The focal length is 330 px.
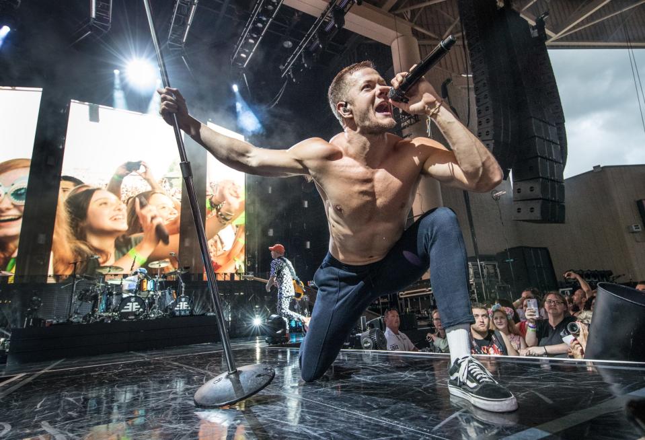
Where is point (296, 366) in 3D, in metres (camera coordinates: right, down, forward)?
(-0.17, 0.95, 2.14)

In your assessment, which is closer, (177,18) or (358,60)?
(177,18)

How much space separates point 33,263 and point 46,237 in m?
0.64

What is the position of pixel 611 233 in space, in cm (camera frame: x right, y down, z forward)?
(1026, 47, 1177)

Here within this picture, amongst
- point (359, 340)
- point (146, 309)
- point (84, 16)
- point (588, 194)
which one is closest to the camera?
point (359, 340)

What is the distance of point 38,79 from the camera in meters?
8.12

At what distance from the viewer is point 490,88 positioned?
4695 millimetres

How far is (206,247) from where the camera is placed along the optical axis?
1477mm

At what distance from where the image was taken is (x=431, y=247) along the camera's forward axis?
1.36 metres

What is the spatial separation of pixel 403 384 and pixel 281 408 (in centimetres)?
53

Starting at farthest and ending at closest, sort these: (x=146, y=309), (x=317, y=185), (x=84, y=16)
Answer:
(x=84, y=16) > (x=146, y=309) > (x=317, y=185)

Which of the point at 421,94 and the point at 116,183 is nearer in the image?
the point at 421,94

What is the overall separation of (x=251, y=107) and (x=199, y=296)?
6387 millimetres

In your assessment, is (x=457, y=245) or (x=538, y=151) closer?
(x=457, y=245)

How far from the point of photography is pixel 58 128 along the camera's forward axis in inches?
322

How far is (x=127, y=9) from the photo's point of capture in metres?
8.41

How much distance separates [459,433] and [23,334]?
6.38m

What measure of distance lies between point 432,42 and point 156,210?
9251 millimetres

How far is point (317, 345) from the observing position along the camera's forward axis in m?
1.54

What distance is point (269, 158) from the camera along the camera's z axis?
1441 mm

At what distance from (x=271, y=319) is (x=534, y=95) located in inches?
202

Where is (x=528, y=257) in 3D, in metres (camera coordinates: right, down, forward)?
(6.92, 1.26, 11.13)

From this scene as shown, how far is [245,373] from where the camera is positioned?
142 cm
